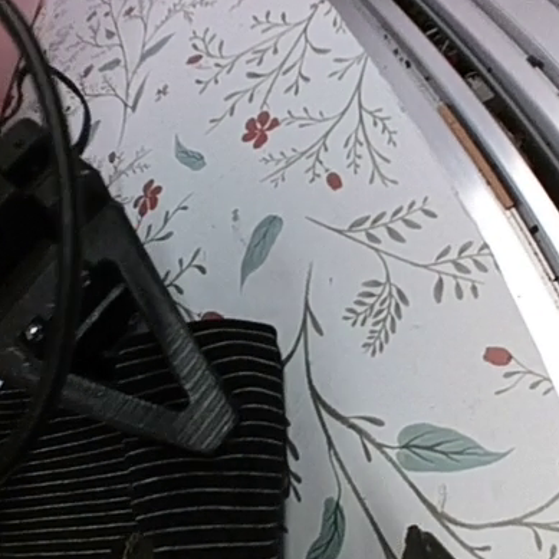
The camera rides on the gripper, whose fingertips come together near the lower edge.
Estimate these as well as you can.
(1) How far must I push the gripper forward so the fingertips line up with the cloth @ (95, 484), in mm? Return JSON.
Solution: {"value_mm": 62}
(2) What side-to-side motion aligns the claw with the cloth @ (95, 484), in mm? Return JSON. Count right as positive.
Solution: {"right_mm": -70}
